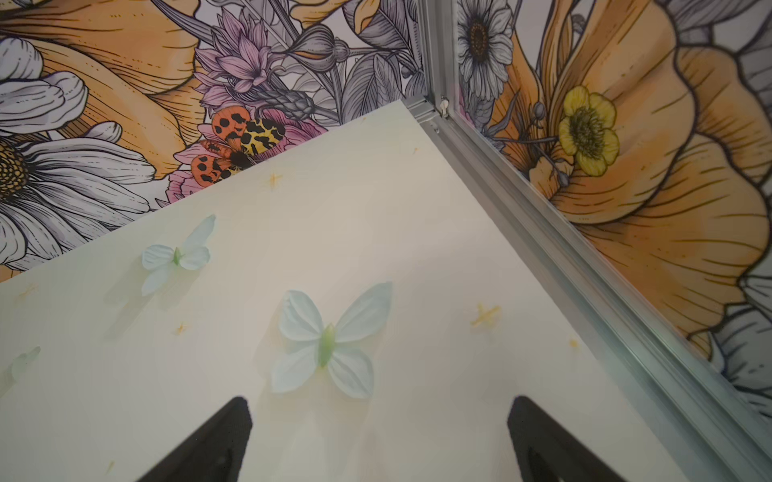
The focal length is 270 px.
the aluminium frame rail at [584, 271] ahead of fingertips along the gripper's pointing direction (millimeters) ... 130
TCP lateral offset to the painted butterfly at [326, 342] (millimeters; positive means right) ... -46
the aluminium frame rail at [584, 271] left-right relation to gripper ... right
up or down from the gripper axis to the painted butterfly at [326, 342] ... down
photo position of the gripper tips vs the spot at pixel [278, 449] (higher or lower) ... higher
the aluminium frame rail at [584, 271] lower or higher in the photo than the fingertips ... higher
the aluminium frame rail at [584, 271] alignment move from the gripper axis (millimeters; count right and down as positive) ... [167, 29]
